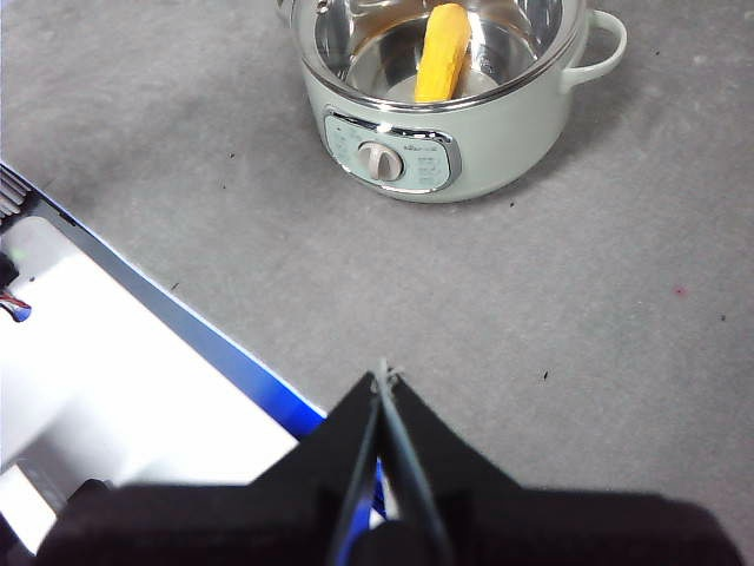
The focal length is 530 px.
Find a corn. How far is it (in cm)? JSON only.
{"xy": [449, 30], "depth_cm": 48.7}
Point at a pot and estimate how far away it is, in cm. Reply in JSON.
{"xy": [460, 147], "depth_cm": 41.5}
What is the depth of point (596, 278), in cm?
45.5
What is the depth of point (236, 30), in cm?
65.9
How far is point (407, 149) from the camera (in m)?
0.41
